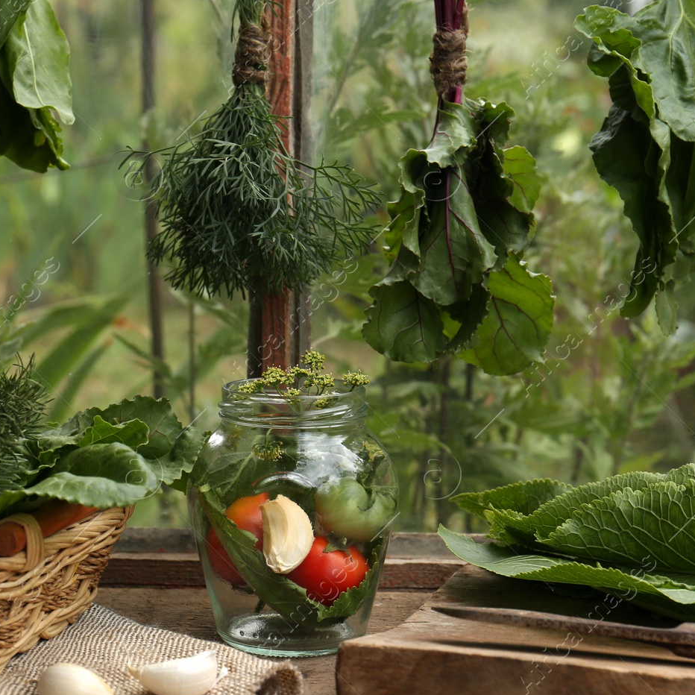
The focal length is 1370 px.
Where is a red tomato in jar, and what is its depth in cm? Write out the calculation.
Position in the image: (247, 523)
Endpoints: (217, 576), (255, 494)
Size in the image = √((255 − 217)² + (576 − 494)²) = 90 px
Actual size ≈ 4.4 cm
Depth = focal length × actual size ÷ size in the image = 1370 × 4.4 ÷ 90 = 67.0 cm
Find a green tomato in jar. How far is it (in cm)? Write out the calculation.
Position in the image: (353, 508)
Endpoints: (316, 499), (390, 520)
Size in the image = √((390 − 316)² + (520 − 499)²) = 77 px
Actual size ≈ 3.8 cm
Depth = focal length × actual size ÷ size in the image = 1370 × 3.8 ÷ 77 = 67.6 cm
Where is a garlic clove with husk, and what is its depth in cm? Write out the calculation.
Position in the image: (180, 675)
Endpoints: (130, 675), (227, 671)
Size in the image = √((227 − 130)² + (675 − 671)²) = 97 px
Actual size ≈ 4.4 cm
Depth = focal length × actual size ÷ size in the image = 1370 × 4.4 ÷ 97 = 62.1 cm
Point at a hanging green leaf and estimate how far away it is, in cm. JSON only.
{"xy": [687, 122], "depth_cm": 66.7}
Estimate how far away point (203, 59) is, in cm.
80.3
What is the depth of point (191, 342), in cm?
83.1
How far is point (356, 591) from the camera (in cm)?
67.4
